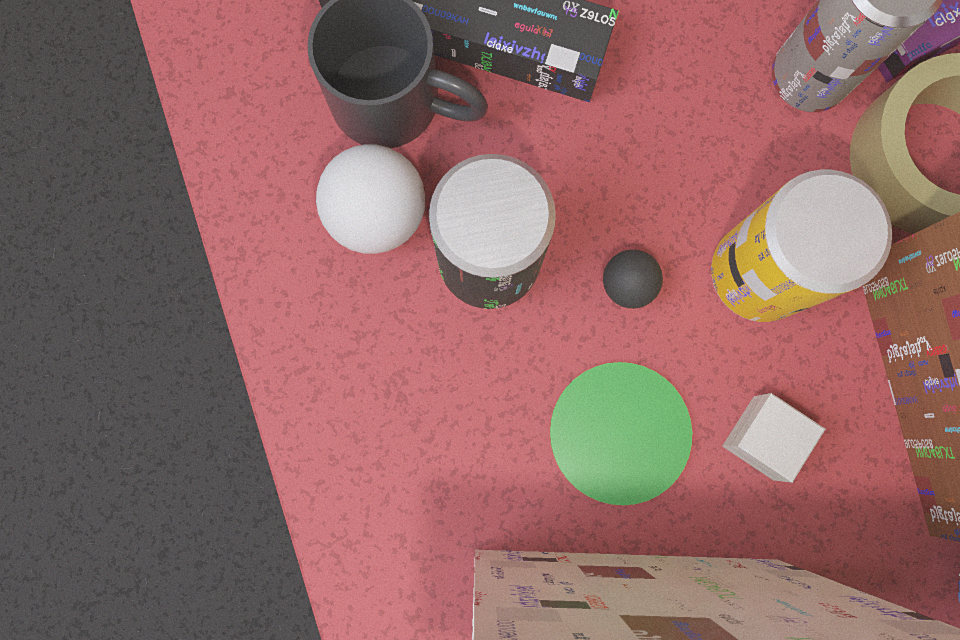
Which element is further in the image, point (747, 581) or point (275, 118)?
point (275, 118)

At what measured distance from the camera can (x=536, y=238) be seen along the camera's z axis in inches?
18.92

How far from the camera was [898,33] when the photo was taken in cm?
49.5

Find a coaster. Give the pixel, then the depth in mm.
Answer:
(621,433), 585 mm

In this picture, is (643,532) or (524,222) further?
(643,532)

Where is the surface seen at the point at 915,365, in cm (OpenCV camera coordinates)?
(25.9, 2.7, 55.3)

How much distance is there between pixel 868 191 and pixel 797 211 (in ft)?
0.128

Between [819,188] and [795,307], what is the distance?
7.7 centimetres

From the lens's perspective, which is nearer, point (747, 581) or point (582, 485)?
point (747, 581)

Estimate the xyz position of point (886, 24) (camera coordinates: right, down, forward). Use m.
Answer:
(0.213, -0.155, 0.488)

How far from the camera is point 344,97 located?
1.754ft

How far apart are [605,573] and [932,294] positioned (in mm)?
238

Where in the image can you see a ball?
[632,279]

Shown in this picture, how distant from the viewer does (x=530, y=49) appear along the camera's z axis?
0.580 meters

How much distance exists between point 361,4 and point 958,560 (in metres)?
0.501

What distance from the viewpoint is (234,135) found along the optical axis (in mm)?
614

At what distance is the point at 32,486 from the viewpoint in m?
1.258

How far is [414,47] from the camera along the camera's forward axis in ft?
1.976

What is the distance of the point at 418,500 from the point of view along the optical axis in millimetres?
583
